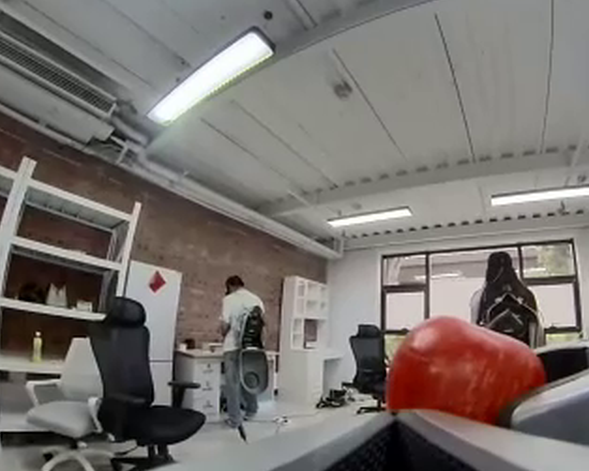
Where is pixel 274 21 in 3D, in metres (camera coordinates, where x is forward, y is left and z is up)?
(1.541, 0.180, 1.261)

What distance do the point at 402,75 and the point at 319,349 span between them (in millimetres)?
3316

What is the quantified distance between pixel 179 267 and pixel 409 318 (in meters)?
3.06

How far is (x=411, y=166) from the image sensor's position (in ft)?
8.70

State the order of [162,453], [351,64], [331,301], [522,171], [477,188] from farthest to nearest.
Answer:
1. [331,301]
2. [477,188]
3. [522,171]
4. [351,64]
5. [162,453]

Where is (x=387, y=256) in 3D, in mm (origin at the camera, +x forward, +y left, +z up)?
(4142, -1404, -301)

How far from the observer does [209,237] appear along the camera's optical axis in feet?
10.99

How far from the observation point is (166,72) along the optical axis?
6.522 ft

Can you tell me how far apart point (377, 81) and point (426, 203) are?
1.93 m

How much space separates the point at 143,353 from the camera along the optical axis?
1.69 metres

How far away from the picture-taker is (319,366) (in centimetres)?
355.7

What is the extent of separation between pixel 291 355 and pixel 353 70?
3263 millimetres

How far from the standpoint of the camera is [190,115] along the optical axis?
87.44 inches

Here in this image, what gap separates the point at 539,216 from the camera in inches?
113.91

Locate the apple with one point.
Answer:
(462, 366)

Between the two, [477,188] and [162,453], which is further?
[477,188]

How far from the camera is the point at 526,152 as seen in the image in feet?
6.62

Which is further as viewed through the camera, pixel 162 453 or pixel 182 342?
pixel 182 342
